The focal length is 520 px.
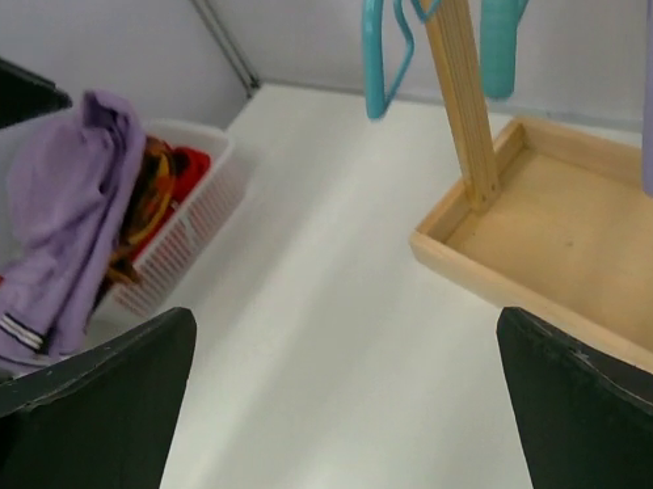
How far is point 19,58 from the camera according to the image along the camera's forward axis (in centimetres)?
78.5

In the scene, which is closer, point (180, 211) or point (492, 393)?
point (492, 393)

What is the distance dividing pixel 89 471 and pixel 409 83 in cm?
83.0

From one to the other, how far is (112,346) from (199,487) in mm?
554

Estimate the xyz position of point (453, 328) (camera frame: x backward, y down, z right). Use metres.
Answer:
(-0.584, 0.097, 0.146)

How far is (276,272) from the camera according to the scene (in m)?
0.739

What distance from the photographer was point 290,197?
819 millimetres

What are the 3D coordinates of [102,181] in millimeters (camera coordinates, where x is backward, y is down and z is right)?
(-636, -76, -270)

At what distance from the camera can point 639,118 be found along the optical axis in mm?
659

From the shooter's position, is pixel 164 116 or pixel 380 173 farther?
pixel 164 116

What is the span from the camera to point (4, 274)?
27.49 inches

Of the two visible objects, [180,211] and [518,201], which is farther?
[180,211]

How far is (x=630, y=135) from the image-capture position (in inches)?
25.51

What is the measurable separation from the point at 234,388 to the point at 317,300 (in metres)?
0.153

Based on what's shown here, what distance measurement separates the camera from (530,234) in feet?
2.002

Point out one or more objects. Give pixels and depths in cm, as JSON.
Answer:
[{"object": "white slatted plastic basket", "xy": [196, 210], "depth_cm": 76.7}]

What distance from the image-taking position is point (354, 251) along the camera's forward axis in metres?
0.707

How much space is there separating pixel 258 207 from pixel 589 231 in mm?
487
